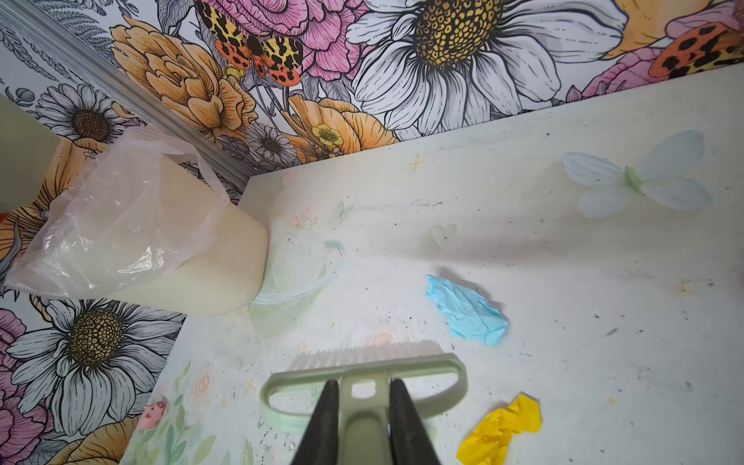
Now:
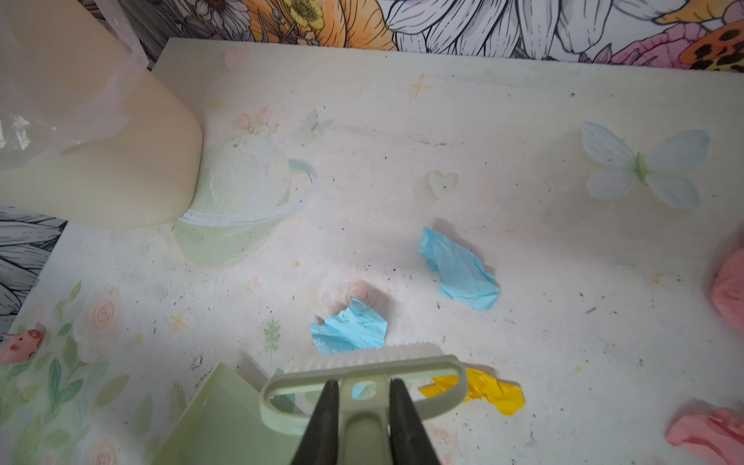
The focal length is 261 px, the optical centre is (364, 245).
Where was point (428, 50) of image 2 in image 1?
[422, 134]
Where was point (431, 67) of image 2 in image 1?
[424, 146]
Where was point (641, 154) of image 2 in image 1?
[630, 167]
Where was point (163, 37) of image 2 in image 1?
[246, 177]
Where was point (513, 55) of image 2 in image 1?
[492, 117]
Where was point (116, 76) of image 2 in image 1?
[212, 213]
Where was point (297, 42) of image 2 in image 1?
[328, 156]
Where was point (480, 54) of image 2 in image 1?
[464, 125]
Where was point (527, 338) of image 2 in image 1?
[546, 370]
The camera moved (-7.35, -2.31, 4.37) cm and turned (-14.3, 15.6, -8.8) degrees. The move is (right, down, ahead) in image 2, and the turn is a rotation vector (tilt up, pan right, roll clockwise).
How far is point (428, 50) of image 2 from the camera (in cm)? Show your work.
Same point in image 1: (422, 134)
Lens distortion: small, but non-square pixels can throw off triangulation
Estimated depth ≈ 36.9 cm
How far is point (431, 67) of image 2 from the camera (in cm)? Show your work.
Same point in image 1: (424, 146)
Lens distortion: small, but non-square pixels can throw off triangulation
Estimated depth ≈ 34.6 cm
